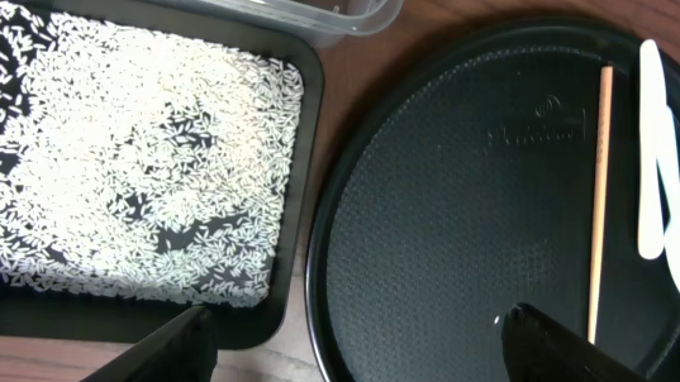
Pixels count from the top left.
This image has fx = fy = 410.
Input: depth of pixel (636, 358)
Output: approx. 34.4 centimetres
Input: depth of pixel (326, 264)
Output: approx. 28.5 centimetres
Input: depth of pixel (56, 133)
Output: approx. 24.9 centimetres
